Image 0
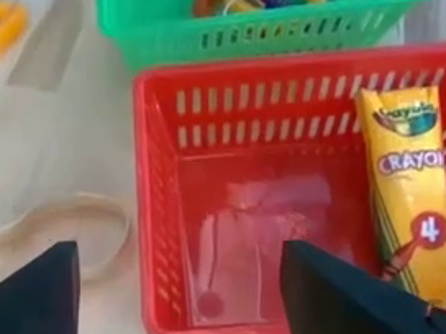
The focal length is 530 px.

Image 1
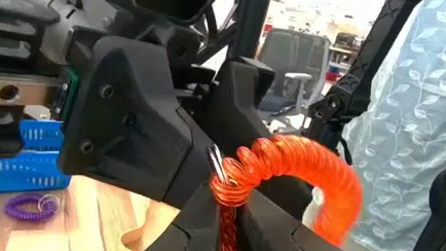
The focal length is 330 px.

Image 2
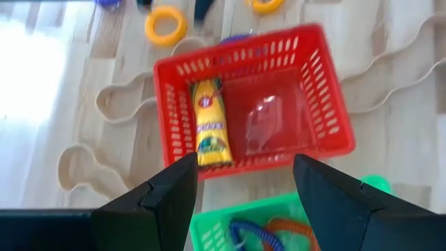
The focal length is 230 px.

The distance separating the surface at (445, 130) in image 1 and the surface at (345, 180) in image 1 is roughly 1.720 metres.
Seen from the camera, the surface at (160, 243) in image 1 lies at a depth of 0.065 metres.
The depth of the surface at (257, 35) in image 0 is 0.255 metres.
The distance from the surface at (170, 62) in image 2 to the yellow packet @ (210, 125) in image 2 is 0.069 metres.
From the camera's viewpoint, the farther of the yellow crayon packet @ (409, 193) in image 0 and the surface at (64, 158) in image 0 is the surface at (64, 158) in image 0.
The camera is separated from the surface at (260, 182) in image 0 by 0.262 metres.
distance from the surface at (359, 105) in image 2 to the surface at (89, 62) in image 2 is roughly 0.323 metres
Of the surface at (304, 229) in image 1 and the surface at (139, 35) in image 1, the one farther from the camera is the surface at (139, 35) in image 1.
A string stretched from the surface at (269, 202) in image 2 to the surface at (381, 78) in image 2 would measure 0.175 metres.
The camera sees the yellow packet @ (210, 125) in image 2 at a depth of 0.207 metres.
